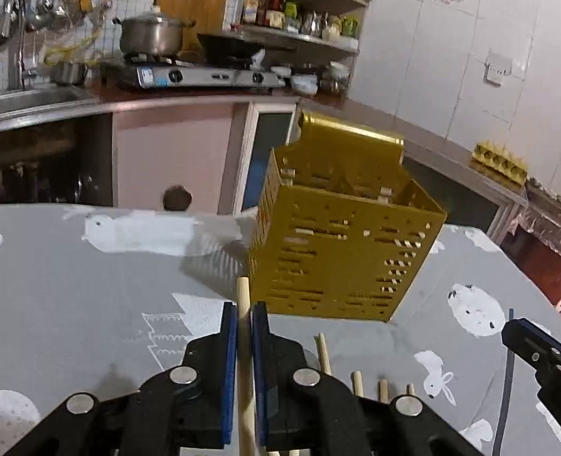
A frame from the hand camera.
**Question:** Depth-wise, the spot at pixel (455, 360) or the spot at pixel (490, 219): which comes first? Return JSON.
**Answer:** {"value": "spot at pixel (455, 360)"}

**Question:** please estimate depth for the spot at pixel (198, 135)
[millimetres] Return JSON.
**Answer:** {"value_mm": 1209}

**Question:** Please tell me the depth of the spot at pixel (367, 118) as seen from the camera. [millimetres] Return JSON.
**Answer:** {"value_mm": 1405}

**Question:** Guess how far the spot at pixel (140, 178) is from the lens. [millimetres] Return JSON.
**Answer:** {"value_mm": 1087}

